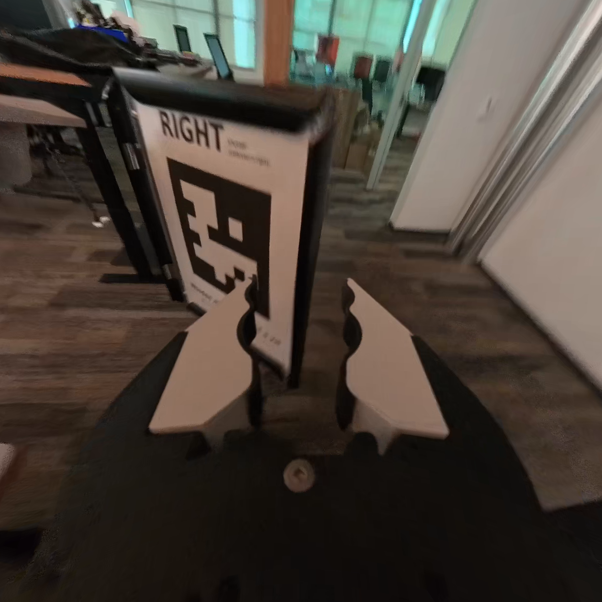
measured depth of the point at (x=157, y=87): 0.22 metres
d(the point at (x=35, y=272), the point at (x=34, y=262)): 0.12 metres
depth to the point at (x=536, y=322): 1.79 metres
